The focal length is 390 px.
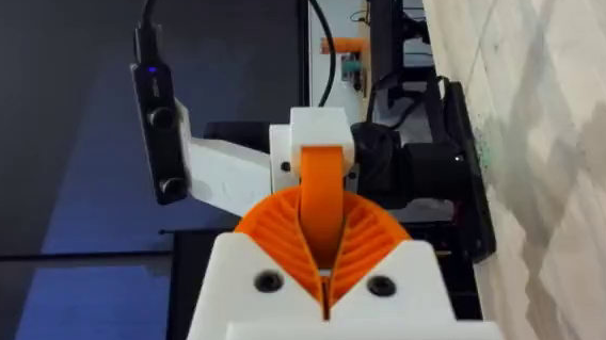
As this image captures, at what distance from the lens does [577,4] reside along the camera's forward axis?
232mm

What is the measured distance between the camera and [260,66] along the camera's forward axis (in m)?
2.43

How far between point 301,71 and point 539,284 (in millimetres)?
2215

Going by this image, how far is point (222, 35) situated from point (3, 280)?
1996mm

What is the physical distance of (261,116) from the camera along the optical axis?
237.9 cm

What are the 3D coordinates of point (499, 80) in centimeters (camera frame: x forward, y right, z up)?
(33.8, 17.3, 7.9)

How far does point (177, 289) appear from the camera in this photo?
1760mm

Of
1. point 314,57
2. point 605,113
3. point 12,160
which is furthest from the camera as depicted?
point 12,160

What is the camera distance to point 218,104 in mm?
2412

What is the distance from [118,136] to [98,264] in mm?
799

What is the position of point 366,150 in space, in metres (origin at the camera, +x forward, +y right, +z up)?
(0.332, 0.054, 0.016)

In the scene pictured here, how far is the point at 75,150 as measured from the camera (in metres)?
2.51

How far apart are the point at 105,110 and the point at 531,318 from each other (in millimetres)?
2718

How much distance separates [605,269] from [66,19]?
3.17m

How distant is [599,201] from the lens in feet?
0.72

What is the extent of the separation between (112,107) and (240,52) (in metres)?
0.90

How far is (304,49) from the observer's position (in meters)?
2.42

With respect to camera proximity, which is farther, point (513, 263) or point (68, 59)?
point (68, 59)

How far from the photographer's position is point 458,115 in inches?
16.33

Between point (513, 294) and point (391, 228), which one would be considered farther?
point (513, 294)

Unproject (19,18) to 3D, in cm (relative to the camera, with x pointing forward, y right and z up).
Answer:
(265.2, -187.8, 100.7)

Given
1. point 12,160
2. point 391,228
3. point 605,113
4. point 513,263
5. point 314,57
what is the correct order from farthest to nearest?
1. point 12,160
2. point 314,57
3. point 513,263
4. point 605,113
5. point 391,228

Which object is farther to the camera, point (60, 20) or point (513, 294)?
point (60, 20)
